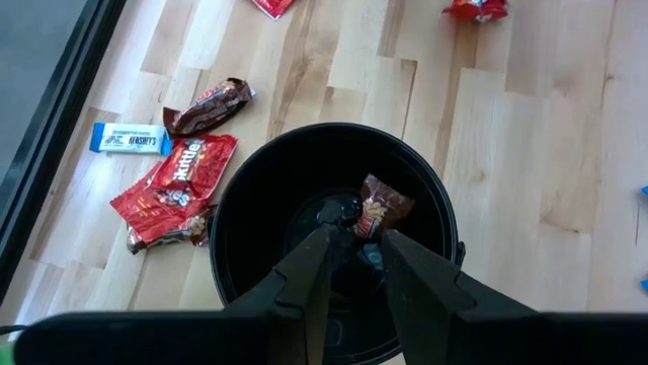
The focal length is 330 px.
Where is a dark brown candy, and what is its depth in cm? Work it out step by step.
Location: (224, 100)
Edge pixels: (167, 128), (251, 89)
Apparent size = sqrt((251 - 167)^2 + (128 - 89)^2) = 93 px
Real size ≈ 9.4 cm
Distance from the camera = focal length * real size / apparent size = 330 * 9.4 / 93 = 33.4 cm
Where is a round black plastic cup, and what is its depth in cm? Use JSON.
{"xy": [314, 163], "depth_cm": 25.6}
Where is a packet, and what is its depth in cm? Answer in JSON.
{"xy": [388, 206], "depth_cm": 24.0}
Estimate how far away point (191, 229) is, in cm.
30.4
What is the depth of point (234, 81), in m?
0.335
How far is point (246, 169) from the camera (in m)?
0.209
